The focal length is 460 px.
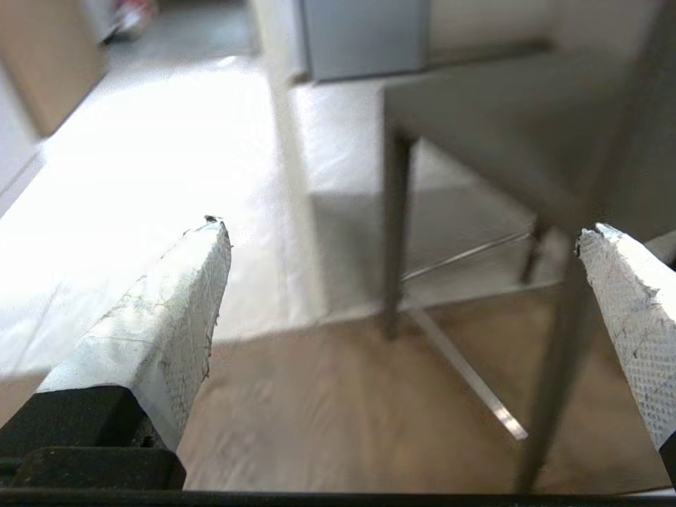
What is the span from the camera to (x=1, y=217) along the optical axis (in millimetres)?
1537

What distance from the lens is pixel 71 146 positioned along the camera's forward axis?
197.1 cm

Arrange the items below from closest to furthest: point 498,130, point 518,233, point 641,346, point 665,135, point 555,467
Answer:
point 641,346, point 665,135, point 498,130, point 555,467, point 518,233

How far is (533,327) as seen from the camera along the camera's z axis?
101.2 centimetres

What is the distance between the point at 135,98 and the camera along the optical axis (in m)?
2.381

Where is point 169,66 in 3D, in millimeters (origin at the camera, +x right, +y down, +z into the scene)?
(-1008, -1122, 2795)

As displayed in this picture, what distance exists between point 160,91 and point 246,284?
67.00 inches

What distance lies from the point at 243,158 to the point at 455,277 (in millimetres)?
1013

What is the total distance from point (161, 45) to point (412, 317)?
3.039 meters

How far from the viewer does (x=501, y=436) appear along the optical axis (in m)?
0.821

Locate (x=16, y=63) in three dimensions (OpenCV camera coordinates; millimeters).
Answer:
(-1258, -745, 1859)

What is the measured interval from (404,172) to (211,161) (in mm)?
1222

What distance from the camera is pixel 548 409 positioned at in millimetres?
559

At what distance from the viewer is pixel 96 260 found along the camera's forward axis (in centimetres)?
133.6

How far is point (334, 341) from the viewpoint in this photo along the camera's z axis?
1.032 metres

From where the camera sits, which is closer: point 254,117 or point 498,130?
point 498,130

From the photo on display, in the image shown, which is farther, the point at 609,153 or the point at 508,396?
the point at 508,396

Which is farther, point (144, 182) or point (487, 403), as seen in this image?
point (144, 182)

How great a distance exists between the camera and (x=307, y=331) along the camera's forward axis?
1066 mm

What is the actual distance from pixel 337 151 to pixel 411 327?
939 millimetres

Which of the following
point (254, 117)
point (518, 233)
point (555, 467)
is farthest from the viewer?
point (254, 117)

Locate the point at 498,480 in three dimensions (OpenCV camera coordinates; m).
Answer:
(0.277, 0.393, 0.760)

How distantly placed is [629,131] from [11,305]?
1.386m
